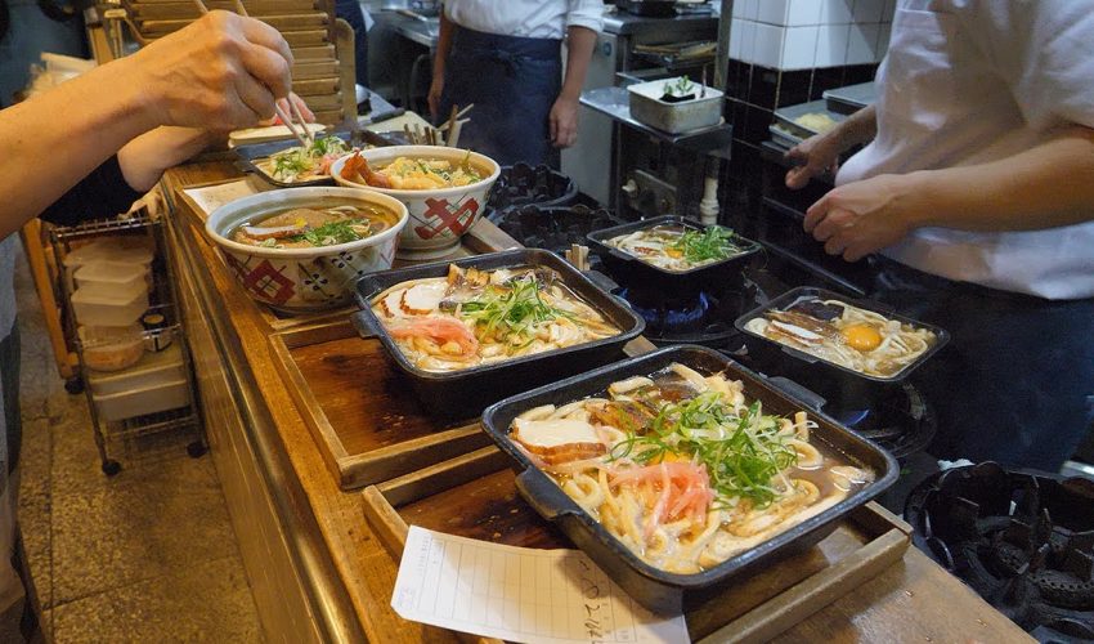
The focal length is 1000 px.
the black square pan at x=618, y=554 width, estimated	211 millimeters
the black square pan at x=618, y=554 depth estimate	538 millimeters
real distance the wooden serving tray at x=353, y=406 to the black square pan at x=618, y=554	311 millimeters
